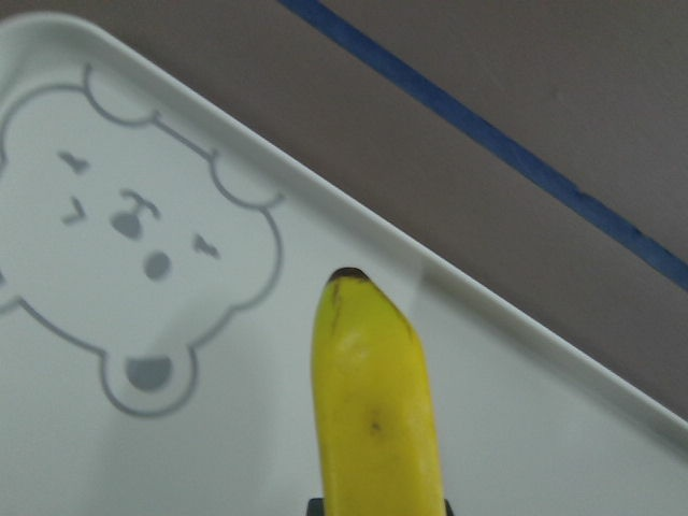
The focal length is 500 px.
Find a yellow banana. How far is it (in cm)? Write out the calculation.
Location: (381, 468)
Opposite edges: (313, 399), (429, 388)
Size in pixels = sqrt((429 - 313)^2 + (399 - 388)^2) = 117 px
Actual size ≈ 2.9 cm
Distance from the camera = focal length * actual size / size in pixels = 500 * 2.9 / 117 = 12.4 cm
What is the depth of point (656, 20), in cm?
21.5
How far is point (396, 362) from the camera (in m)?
0.120
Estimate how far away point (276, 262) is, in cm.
19.2
